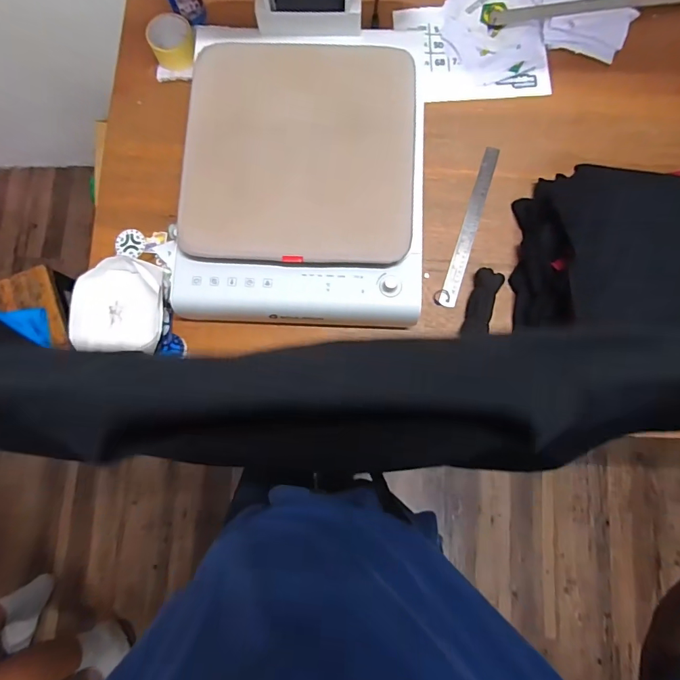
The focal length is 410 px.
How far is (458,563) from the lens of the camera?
143.9 centimetres

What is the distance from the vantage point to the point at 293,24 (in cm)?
73.0

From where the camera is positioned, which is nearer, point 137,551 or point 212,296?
point 212,296

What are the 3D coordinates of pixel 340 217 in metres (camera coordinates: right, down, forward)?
(-0.001, -0.211, 0.709)

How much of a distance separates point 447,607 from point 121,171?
864 millimetres

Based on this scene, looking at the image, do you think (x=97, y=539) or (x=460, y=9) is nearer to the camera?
(x=460, y=9)

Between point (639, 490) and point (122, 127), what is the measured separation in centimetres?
181.3

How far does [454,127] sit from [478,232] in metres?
0.20

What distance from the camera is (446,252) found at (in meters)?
0.78

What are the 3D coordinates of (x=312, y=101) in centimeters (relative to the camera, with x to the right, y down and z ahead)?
(-4.7, -40.8, 70.4)

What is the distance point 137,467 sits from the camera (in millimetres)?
1480

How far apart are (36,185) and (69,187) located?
0.15m

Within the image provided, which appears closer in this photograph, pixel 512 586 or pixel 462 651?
pixel 462 651

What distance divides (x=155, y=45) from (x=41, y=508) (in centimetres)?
156.3

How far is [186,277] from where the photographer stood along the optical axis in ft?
2.28

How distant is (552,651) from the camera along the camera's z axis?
4.610ft

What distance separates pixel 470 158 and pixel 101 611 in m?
1.76

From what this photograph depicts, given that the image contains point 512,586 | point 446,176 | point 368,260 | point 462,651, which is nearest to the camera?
point 462,651

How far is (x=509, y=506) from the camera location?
4.820ft

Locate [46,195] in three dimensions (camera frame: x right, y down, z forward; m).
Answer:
(-1.230, -0.605, 1.698)

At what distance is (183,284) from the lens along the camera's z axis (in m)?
0.69

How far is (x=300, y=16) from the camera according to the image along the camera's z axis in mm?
725

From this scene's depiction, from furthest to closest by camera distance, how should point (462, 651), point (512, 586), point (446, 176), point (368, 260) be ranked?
point (512, 586), point (446, 176), point (368, 260), point (462, 651)
